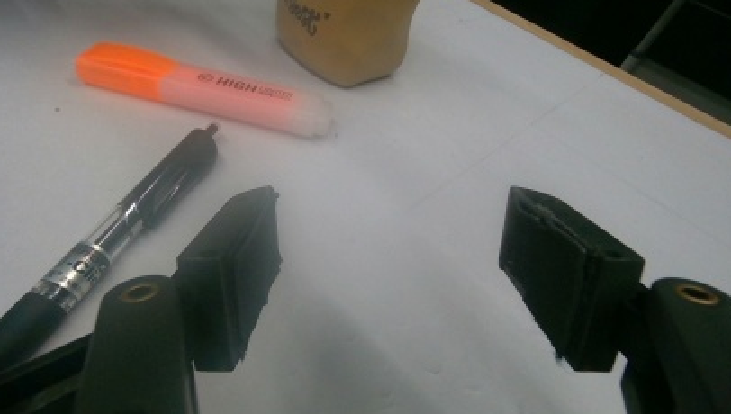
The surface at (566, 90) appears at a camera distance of 30.2 centimetres.
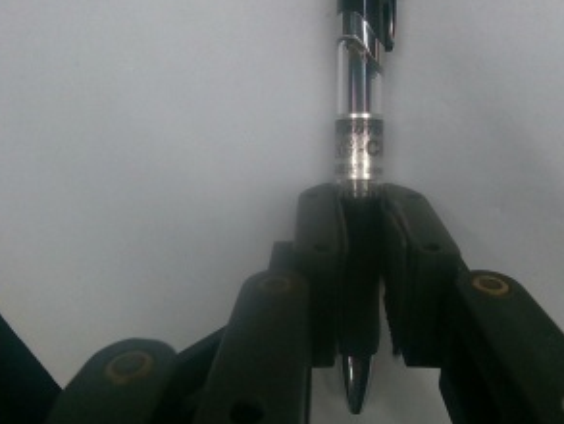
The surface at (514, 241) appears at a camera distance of 10.3 centimetres.
